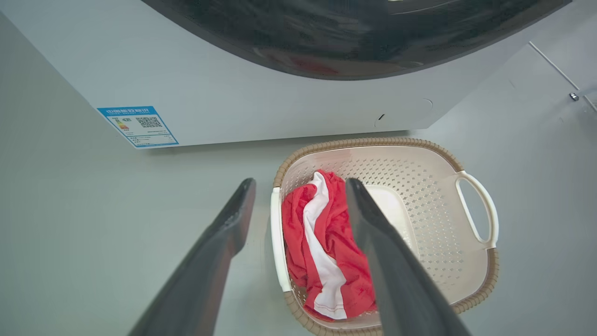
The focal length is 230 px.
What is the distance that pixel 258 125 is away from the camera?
378mm

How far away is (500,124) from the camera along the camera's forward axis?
63.4cm

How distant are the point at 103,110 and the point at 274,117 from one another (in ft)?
0.76

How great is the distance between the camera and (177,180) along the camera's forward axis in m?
0.41

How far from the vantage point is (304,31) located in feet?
0.68

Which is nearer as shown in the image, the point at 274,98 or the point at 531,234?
the point at 274,98

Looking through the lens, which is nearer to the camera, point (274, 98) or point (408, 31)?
point (408, 31)

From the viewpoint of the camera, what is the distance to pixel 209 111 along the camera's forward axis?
32.3 centimetres

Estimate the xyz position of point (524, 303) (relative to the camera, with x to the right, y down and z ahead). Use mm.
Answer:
(463, 257, 437)

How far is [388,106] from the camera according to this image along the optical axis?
1.266 feet

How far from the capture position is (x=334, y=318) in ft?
0.91

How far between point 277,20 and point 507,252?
631mm

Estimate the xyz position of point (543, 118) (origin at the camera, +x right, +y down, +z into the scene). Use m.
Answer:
(0.783, -0.192, 0.688)

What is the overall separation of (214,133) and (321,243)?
0.25 m

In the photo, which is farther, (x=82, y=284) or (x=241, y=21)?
(x=82, y=284)

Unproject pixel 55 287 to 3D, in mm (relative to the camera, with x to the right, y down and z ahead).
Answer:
(-369, 166, 318)

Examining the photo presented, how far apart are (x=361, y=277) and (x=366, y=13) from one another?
293mm

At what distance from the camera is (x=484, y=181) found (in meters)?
0.55

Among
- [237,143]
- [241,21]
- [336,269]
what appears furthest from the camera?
[237,143]

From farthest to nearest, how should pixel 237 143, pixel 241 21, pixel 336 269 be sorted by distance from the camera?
pixel 237 143 → pixel 336 269 → pixel 241 21

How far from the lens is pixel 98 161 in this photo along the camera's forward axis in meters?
0.40

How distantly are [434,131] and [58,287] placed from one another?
2.640 ft

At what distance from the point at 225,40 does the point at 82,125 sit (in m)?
0.40
